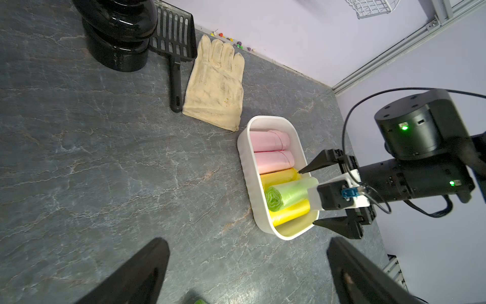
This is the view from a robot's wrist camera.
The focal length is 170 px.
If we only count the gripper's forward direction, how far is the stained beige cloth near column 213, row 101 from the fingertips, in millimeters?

340 millimeters.

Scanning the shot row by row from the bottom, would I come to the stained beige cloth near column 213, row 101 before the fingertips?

No.

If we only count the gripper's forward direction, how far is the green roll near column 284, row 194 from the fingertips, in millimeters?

201 millimeters.

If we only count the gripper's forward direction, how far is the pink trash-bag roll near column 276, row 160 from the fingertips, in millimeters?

279 millimeters.

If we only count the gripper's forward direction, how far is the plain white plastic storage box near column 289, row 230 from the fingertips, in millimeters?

185 millimeters.

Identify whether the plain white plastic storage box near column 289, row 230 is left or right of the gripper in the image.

Right.

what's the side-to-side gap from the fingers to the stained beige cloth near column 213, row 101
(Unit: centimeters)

Left by 7.2 centimeters.

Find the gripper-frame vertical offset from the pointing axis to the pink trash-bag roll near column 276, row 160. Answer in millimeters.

Down by 111 millimeters.

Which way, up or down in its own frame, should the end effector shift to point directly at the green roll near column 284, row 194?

Down.

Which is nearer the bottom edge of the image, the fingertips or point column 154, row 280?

Point column 154, row 280.

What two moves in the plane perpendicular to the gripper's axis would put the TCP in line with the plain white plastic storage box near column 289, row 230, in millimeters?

Right by 94 millimeters, down by 214 millimeters.

